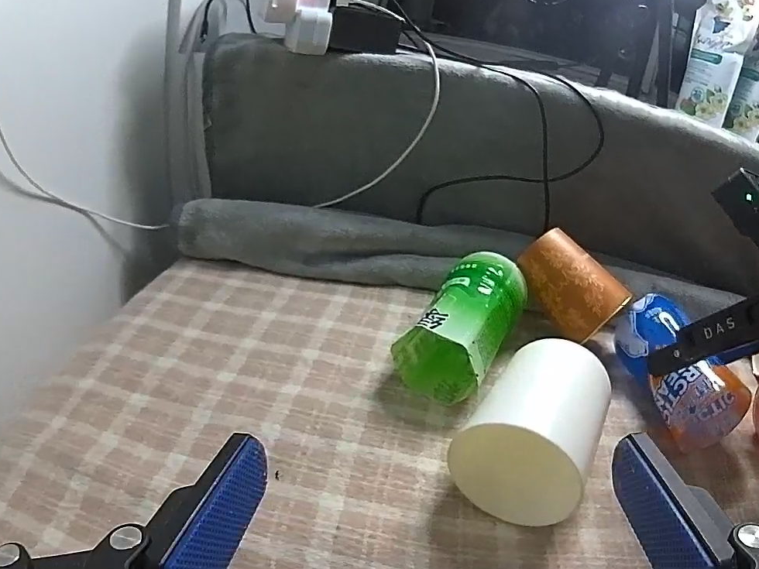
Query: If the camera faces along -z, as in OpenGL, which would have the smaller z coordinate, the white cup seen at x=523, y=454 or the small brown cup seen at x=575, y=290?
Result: The small brown cup
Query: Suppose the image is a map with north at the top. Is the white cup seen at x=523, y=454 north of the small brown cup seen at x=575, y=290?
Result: No
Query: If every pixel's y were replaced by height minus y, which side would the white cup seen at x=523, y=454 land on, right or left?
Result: Right
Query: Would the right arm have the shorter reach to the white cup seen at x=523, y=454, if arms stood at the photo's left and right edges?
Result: Yes
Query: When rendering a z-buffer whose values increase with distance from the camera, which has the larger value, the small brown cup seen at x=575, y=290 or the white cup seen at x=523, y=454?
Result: The small brown cup
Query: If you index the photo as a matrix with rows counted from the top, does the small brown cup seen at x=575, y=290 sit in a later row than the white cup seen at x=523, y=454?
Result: No
